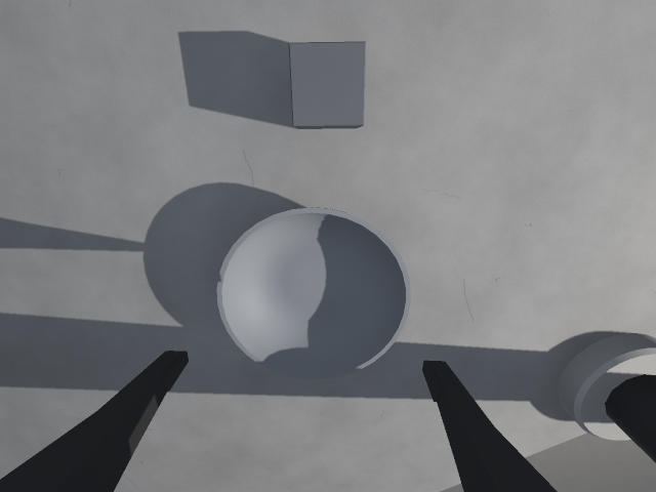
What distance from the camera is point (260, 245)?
0.622ft

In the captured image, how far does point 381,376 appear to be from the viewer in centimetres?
24.0

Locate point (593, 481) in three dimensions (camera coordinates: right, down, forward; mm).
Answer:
(1465, 1295, 1637)

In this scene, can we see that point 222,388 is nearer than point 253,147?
No

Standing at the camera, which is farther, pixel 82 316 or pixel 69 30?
pixel 82 316

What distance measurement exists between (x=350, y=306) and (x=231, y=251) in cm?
9.3

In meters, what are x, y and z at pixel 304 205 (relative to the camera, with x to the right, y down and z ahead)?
(-0.015, -0.026, 0.194)

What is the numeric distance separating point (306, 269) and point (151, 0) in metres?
0.173

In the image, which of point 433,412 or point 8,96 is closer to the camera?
point 8,96

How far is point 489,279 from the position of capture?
212 mm

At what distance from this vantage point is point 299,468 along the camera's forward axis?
0.275 meters

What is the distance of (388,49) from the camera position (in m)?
0.166

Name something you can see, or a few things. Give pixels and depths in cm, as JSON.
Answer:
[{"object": "cube", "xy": [327, 84], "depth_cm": 14.0}, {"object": "bowl", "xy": [314, 293], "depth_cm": 21.1}]

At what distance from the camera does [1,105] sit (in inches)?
6.83

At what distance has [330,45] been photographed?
0.135 m

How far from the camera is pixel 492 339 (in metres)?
0.229

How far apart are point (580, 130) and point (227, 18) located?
0.705 feet

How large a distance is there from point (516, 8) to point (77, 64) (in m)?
0.243
